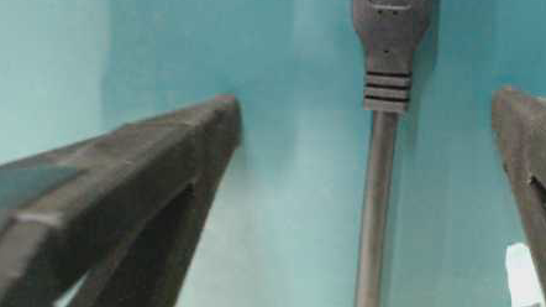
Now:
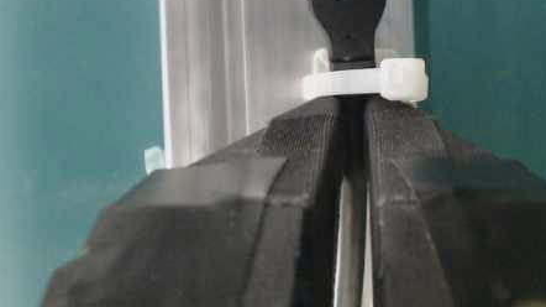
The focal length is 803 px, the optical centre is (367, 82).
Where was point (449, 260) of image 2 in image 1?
on the gripper
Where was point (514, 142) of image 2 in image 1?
out of view
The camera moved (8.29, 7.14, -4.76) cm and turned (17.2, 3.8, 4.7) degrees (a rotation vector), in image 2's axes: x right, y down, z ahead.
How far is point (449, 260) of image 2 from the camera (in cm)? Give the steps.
In image 1: it moves with the camera, so can't triangulate
Depth ≈ 7.2 cm
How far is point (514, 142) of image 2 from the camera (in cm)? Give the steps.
In image 1: out of view, so can't triangulate
Depth ≈ 22.5 cm
